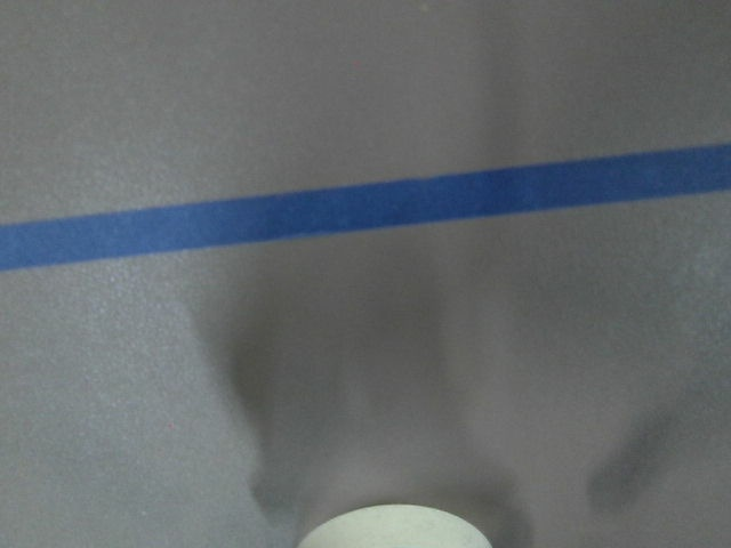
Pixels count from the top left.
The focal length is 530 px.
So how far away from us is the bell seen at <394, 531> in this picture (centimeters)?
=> About 15.8 cm
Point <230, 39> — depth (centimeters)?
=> About 10.3 cm
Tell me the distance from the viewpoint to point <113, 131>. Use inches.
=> About 4.4 in
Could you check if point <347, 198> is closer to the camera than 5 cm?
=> No
